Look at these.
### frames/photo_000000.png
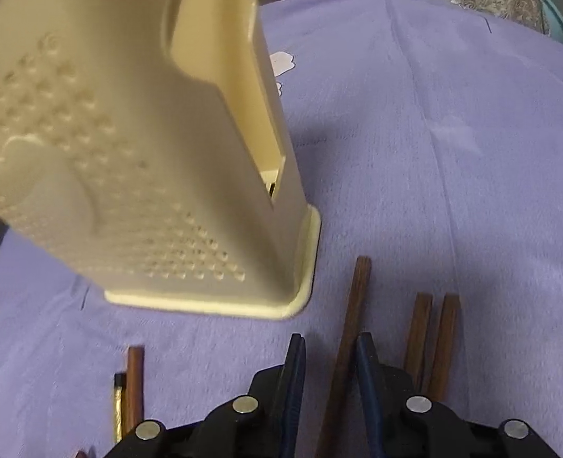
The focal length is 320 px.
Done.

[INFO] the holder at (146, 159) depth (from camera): 6.6 cm.
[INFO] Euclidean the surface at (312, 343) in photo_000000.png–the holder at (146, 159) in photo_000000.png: 9.8 cm.
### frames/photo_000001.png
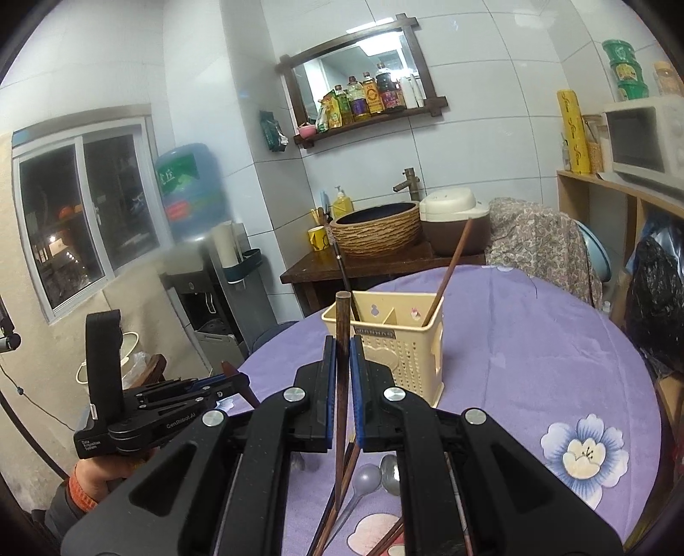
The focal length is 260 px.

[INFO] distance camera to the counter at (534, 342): 34.5 cm.
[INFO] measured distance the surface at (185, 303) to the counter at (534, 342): 128.1 cm.
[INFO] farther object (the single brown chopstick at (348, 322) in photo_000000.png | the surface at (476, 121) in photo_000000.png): The surface at (476, 121) in photo_000000.png.
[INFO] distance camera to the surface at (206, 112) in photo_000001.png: 91.6 cm.
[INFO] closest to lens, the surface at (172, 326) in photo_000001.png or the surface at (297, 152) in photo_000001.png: The surface at (172, 326) in photo_000001.png.
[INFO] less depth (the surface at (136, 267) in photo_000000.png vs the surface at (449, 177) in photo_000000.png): The surface at (136, 267) in photo_000000.png.
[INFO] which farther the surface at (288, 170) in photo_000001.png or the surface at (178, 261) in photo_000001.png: The surface at (288, 170) in photo_000001.png.
